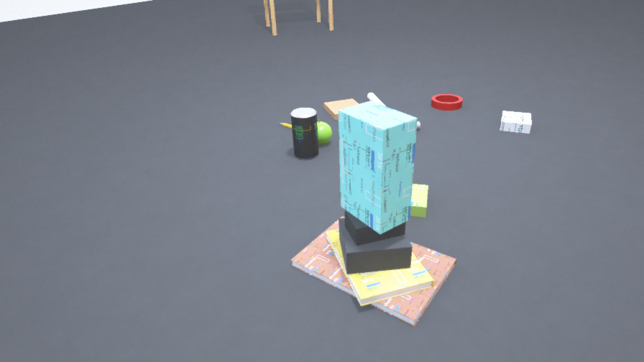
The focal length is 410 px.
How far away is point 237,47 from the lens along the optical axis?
2.38m

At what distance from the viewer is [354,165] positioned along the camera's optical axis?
0.60m

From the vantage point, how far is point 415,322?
59.1 cm

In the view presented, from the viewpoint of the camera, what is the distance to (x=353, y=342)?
567mm

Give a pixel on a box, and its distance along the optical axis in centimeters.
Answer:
(516, 122), 114.5 centimeters

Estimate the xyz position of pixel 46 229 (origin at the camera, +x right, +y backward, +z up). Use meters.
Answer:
(-0.568, -0.841, -0.100)

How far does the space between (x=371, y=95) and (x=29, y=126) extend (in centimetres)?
116.3

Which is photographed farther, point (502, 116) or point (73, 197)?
point (502, 116)

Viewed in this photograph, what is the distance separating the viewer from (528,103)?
1.36 meters

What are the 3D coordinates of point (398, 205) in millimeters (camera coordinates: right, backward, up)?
(113, -601, -35)

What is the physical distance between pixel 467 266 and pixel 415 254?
0.09m

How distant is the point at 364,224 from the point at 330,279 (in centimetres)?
11.0

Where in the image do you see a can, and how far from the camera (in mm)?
(305, 133), 1023 mm

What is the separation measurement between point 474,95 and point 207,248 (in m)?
1.11

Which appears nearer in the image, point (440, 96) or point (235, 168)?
point (235, 168)

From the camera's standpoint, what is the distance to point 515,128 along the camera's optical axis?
45.26 inches

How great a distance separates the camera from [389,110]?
0.58 m

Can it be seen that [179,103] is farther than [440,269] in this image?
Yes

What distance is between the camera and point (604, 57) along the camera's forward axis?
5.929 ft
